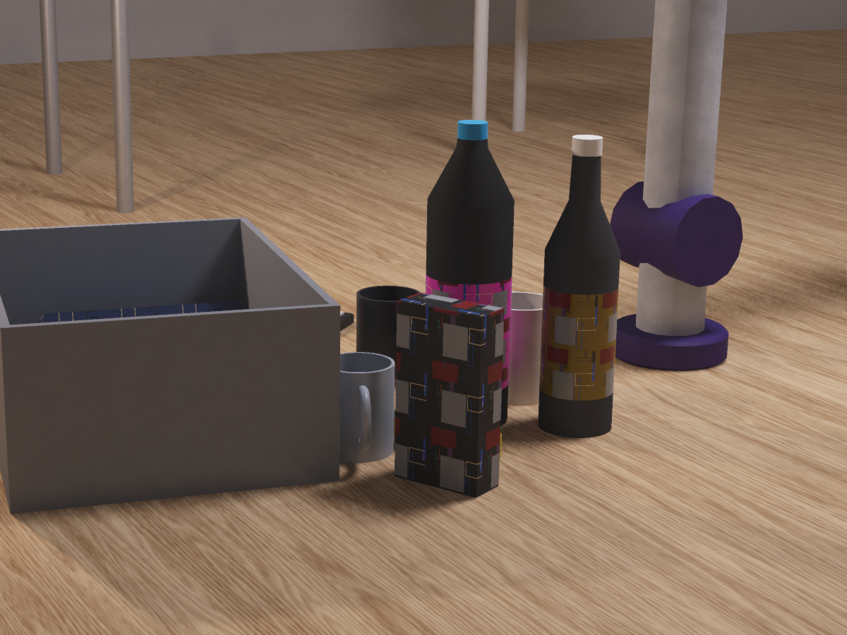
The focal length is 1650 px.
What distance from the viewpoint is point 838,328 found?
2.093 metres

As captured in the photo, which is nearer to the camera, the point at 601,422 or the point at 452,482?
the point at 452,482

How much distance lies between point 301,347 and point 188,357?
10.3 cm

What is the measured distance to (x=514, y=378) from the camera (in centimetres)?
176.2

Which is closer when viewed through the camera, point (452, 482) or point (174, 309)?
point (452, 482)

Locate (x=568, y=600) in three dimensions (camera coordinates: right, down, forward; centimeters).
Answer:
(11.4, 22.3, 130.2)

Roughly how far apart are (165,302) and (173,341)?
1.318 feet

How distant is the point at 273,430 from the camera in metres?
1.510

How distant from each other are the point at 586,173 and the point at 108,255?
54.8cm

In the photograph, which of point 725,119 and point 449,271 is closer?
point 449,271

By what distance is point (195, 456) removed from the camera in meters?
1.493

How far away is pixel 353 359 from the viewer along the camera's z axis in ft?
5.363

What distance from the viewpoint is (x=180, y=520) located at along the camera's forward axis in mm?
1445

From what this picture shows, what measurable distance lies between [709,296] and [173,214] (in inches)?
36.64

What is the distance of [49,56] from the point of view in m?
2.958

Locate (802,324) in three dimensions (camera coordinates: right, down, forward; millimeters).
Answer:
(484, 9, 2106)

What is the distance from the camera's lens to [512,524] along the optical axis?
1449 mm
